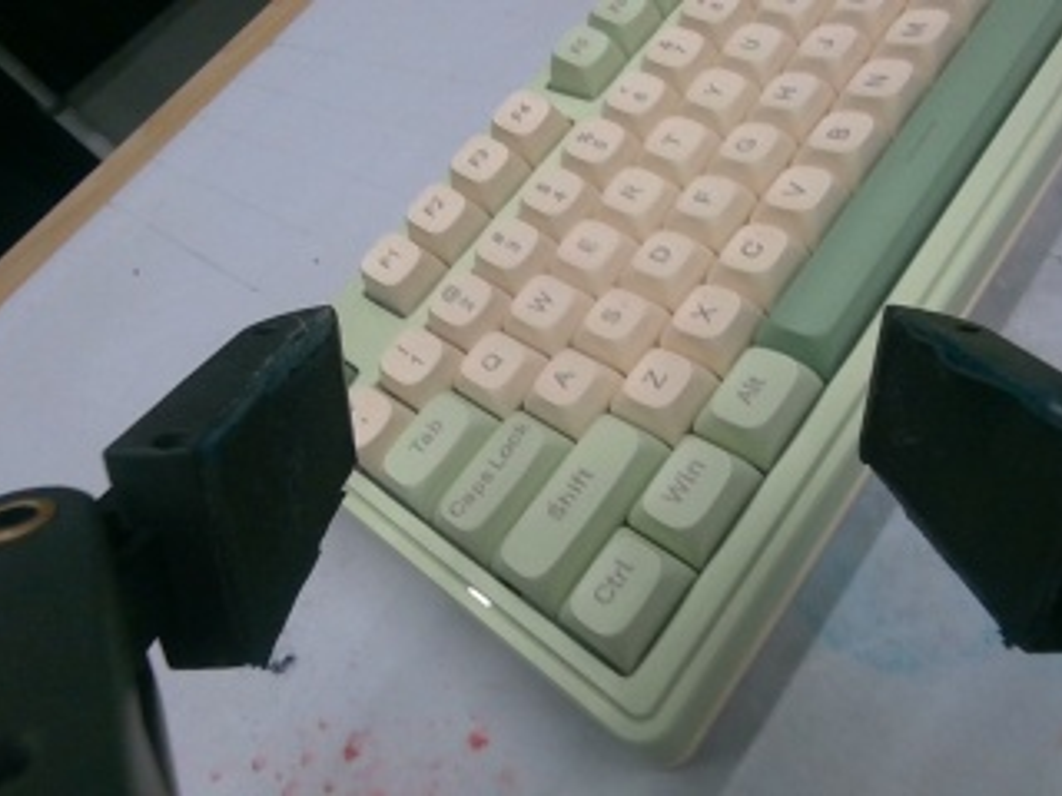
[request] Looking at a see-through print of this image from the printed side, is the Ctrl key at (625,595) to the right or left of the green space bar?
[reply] left
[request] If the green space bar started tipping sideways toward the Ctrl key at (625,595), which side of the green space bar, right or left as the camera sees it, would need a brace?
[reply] left
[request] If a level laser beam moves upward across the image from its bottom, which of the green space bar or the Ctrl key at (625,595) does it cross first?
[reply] the Ctrl key
